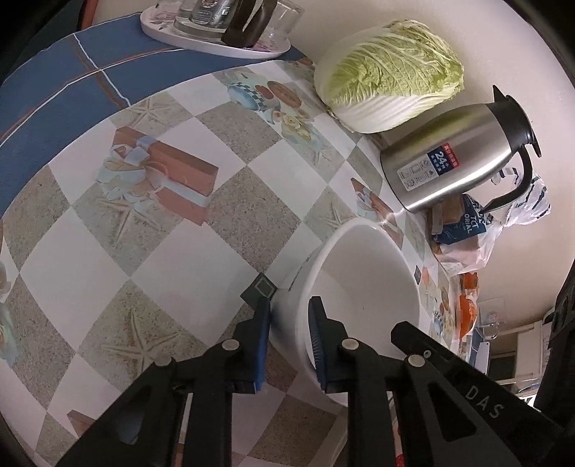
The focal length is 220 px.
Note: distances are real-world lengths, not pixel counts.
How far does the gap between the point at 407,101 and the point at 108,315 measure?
0.345 meters

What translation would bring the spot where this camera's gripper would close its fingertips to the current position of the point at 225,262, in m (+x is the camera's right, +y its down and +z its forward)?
(-0.040, -0.025, 0.011)

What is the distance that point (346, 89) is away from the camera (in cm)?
21.1

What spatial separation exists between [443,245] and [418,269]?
90 mm

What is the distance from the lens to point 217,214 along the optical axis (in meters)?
0.147

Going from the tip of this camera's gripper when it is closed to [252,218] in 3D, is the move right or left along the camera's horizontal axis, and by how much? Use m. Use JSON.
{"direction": "left", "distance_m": 0.025}

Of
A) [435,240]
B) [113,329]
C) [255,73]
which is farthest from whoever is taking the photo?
[435,240]

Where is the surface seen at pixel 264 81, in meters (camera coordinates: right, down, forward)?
(-0.028, -0.206, 0.216)

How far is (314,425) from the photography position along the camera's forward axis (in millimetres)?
139

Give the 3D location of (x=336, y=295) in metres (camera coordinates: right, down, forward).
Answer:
(0.042, 0.041, 0.179)

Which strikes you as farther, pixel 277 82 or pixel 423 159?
pixel 423 159

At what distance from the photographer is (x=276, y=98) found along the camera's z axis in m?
0.218

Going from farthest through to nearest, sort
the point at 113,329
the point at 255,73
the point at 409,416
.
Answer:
the point at 255,73 → the point at 113,329 → the point at 409,416

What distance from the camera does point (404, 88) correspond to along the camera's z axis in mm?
178

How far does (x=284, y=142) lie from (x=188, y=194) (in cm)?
11.4

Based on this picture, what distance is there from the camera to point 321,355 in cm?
7.8

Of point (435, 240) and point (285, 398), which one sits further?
point (435, 240)

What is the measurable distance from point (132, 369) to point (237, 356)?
0.077 m

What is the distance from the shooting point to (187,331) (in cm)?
11.6

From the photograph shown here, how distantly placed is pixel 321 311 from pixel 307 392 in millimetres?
94

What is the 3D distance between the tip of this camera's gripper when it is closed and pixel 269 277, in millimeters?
31

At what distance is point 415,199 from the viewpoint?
0.298 meters

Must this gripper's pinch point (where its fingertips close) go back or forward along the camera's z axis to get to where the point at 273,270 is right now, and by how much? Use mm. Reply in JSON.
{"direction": "forward", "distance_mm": 28}

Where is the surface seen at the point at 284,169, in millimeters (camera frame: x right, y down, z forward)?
(-2, -70, 192)

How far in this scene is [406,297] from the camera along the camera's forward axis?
5.99 inches

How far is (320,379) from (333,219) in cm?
16.0
